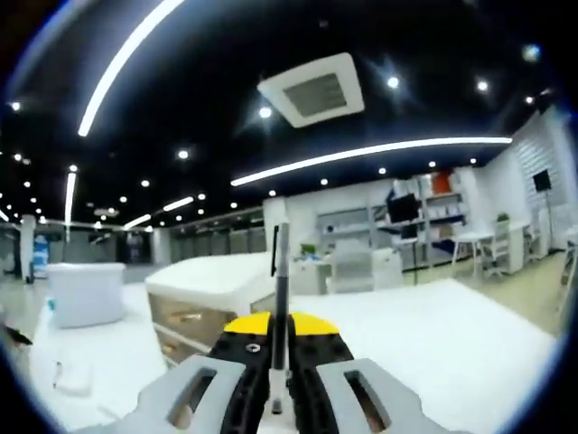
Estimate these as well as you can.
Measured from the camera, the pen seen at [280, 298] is eleven centimetres away.
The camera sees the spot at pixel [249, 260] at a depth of thirty centimetres.
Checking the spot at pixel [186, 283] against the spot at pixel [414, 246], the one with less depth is the spot at pixel [186, 283].
